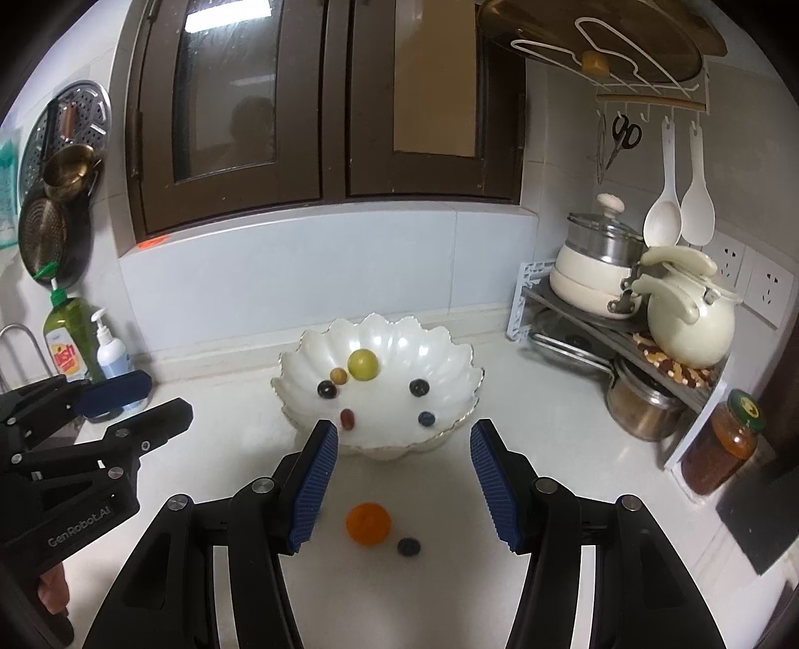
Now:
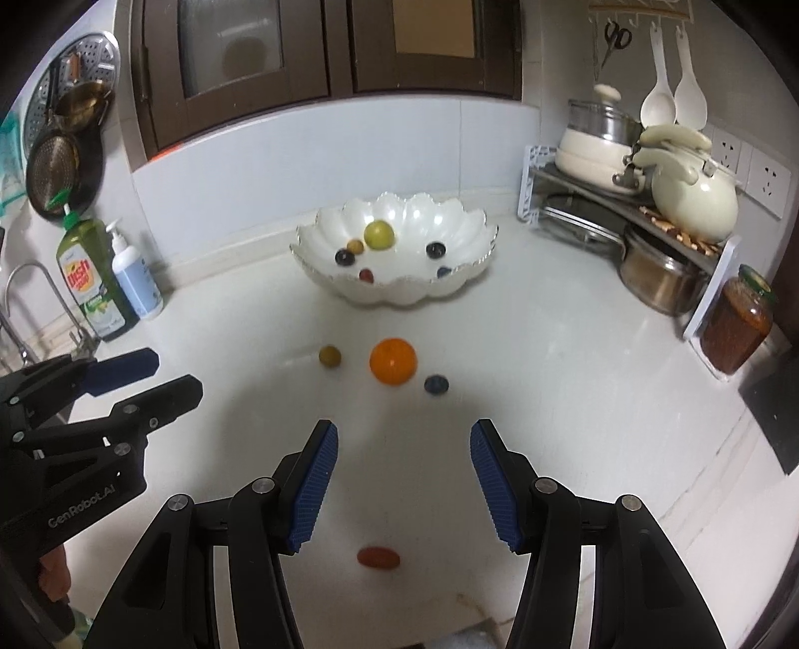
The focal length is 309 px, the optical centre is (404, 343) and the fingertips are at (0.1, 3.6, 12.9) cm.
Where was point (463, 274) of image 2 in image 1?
[445, 423]
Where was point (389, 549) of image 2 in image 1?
out of view
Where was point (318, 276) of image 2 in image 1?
[297, 421]
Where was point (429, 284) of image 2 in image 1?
[410, 446]
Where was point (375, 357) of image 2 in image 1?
[350, 520]
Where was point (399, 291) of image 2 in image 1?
[378, 454]
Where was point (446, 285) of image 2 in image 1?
[428, 444]
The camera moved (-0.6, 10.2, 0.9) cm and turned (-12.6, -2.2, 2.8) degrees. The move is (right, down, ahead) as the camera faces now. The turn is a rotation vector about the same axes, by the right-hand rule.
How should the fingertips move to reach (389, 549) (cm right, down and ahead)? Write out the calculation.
Same point in image 1: out of view, so can't triangulate
Estimated depth ≈ 18.1 cm
Right of the camera ≈ -1.0 cm
Down from the camera ≈ 14.5 cm
From the fingertips = (right, down, depth) − fingertips = (-1.0, 14.5, 18.1) − (0.1, 3.6, 12.9) = (-1.1, 10.9, 5.2) cm
Between the fingers? no
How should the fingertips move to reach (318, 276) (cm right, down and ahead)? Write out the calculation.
Same point in image 1: (297, 421)
Lens distortion: too large to triangulate
Estimated depth ≈ 33.9 cm
Right of the camera ≈ -9.9 cm
Down from the camera ≈ -7.7 cm
From the fingertips = (right, down, depth) − fingertips = (-9.9, -7.7, 33.9) − (0.1, 3.6, 12.9) = (-10.0, -11.3, 21.0) cm
Between the fingers? no
